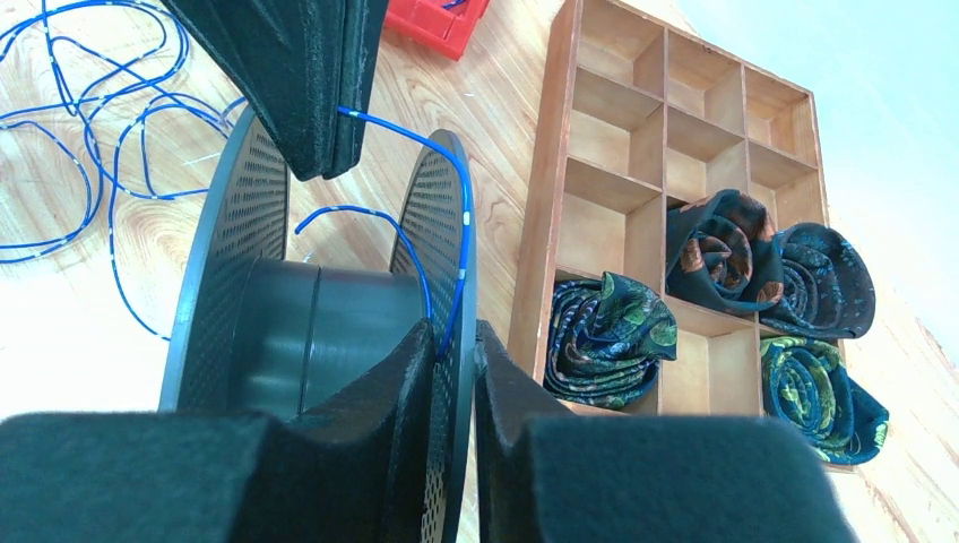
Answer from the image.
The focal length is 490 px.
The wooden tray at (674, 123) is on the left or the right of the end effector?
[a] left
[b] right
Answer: b
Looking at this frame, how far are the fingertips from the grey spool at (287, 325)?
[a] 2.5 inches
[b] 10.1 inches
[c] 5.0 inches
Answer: a
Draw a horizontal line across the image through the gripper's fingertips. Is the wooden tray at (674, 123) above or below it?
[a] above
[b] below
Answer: a
